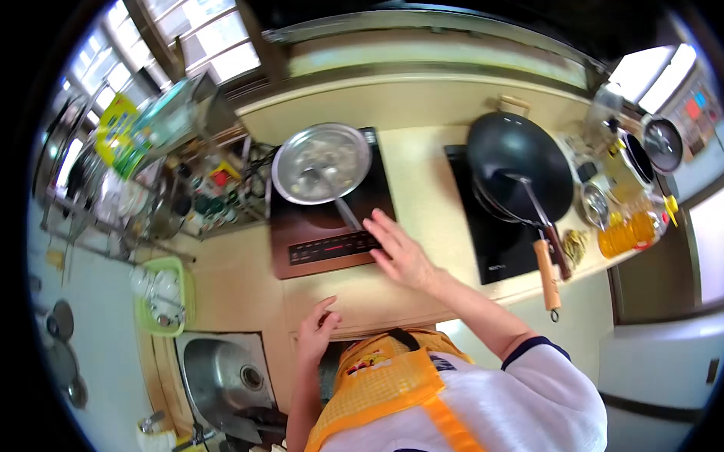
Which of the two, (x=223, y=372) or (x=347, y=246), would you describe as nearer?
(x=347, y=246)

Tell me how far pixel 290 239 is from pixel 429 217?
0.361 metres

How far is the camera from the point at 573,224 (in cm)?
54.6

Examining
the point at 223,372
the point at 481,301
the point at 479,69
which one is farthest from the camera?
the point at 223,372

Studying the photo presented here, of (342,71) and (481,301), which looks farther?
(342,71)

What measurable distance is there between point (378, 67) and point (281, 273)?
577 mm

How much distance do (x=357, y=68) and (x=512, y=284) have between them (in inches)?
28.08

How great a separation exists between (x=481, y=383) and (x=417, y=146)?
0.641 metres

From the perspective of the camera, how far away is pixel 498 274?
68.7 cm

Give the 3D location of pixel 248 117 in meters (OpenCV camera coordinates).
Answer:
(-0.370, -0.352, 0.639)

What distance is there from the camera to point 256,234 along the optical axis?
639mm

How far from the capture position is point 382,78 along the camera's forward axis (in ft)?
1.805

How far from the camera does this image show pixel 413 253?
13.51 inches

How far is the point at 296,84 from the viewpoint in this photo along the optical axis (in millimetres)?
522

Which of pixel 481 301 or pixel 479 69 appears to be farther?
pixel 479 69

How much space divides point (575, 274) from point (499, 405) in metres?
0.632

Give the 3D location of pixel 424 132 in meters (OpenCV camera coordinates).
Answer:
(0.188, -0.295, 0.681)

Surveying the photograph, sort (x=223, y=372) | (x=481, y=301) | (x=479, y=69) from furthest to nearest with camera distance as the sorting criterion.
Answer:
(x=223, y=372)
(x=479, y=69)
(x=481, y=301)

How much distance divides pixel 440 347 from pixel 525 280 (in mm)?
355

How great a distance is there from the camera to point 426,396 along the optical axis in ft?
0.589

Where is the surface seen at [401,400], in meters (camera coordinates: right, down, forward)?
(0.036, 0.176, 0.189)

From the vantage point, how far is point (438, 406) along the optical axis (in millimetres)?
164

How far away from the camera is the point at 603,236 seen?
0.506m
